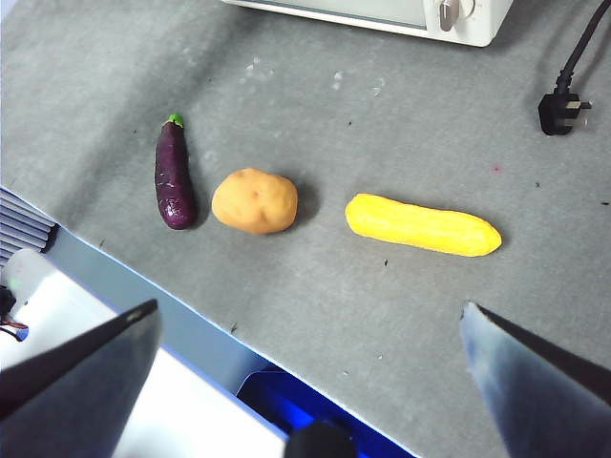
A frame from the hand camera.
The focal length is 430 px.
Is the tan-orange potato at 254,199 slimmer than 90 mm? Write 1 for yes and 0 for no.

1

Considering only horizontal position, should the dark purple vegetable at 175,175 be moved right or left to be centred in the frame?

right

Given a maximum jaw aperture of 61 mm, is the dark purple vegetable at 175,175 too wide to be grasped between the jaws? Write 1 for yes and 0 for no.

0

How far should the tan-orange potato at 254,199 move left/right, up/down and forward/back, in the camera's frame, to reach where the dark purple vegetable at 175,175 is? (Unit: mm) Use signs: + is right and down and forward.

[-98, -32, 74]

